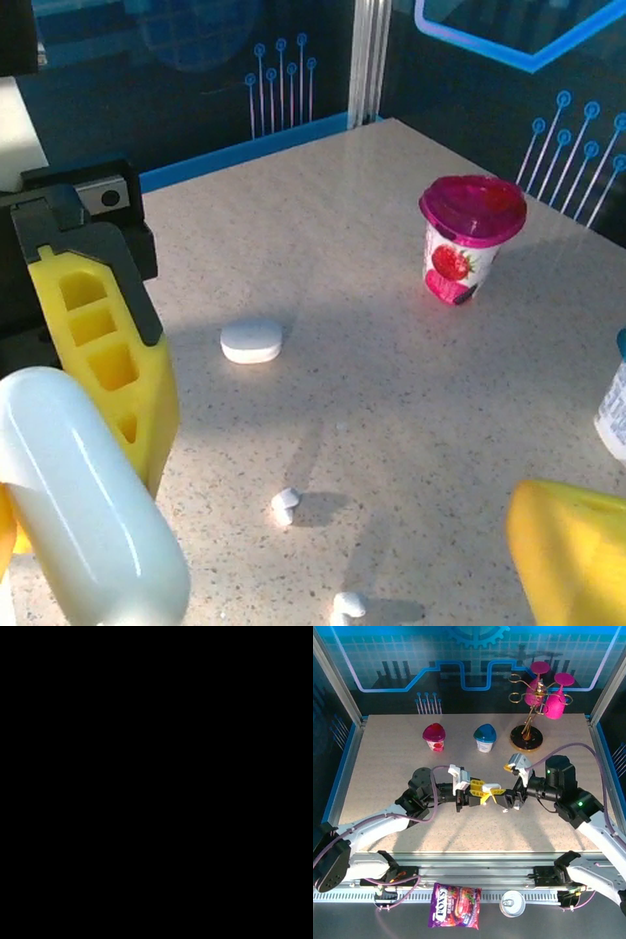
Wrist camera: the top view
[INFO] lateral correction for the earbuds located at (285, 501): right 2 centimeters
